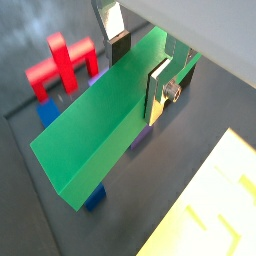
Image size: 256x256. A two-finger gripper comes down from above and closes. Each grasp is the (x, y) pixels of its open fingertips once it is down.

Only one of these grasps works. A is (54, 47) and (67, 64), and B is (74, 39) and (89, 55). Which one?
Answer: A

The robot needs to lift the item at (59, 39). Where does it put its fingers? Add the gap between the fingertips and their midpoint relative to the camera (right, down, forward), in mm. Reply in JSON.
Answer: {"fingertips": [[49, 61], [70, 49]], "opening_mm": 51, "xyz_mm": [-144, -123, 346]}

